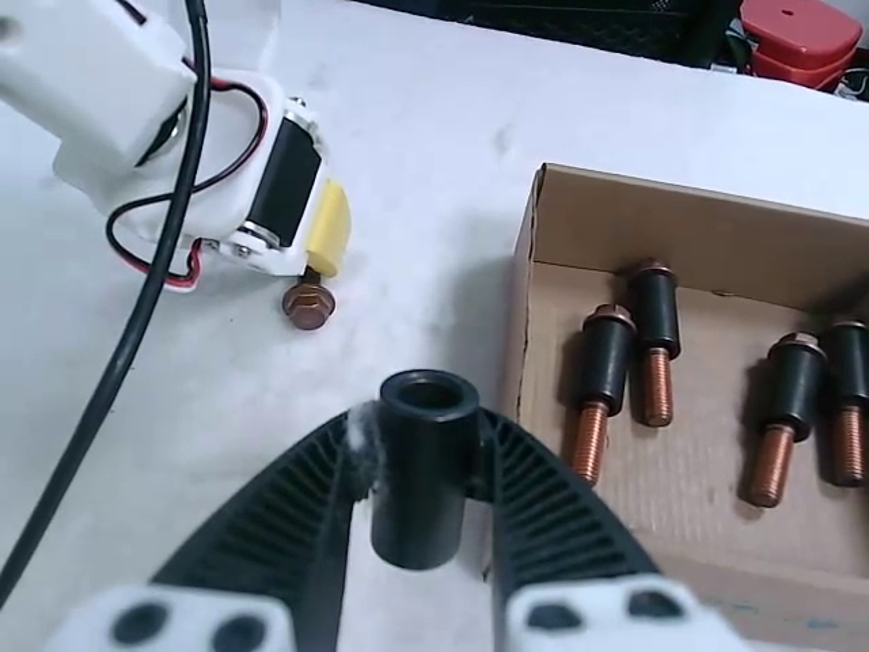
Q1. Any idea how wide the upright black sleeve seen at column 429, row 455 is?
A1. approximately 2.0 cm

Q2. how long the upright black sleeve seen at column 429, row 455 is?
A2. approximately 4.1 cm

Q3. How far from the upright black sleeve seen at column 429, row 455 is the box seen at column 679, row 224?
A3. approximately 17.4 cm

